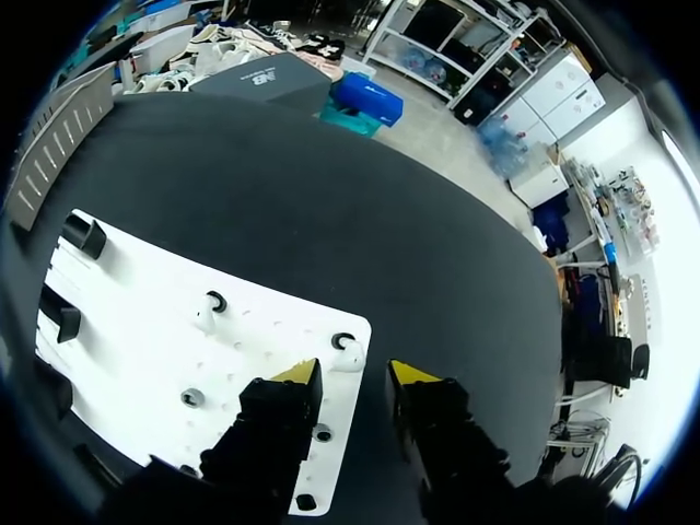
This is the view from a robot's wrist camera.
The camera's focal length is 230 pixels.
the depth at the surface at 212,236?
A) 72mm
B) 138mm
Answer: B
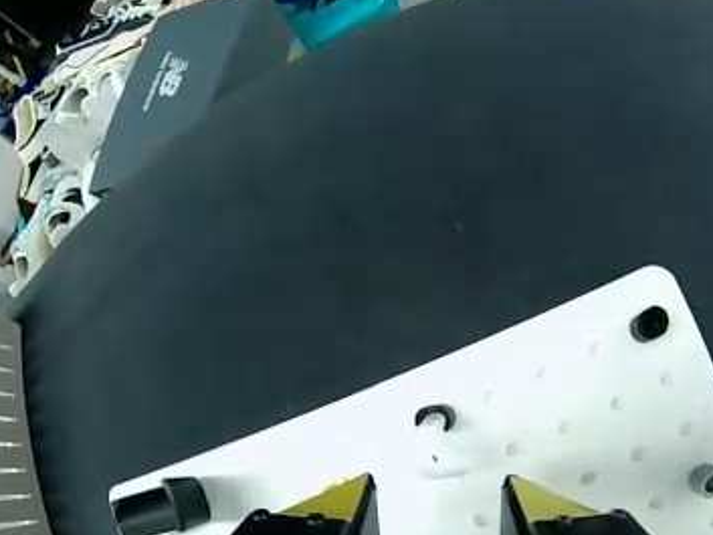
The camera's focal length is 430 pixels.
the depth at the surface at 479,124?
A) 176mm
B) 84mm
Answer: A
